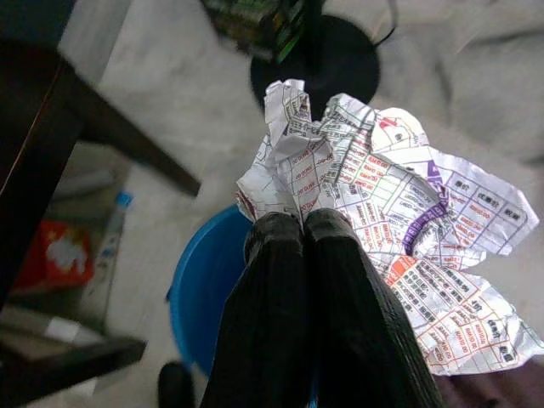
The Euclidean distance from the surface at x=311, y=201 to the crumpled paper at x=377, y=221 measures 4 centimeters.
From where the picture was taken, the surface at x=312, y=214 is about 9 centimeters away.
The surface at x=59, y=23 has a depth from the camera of 89 centimeters.
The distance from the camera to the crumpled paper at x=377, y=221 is 13 centimeters.
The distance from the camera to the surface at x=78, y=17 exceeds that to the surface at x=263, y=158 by 79 centimeters.
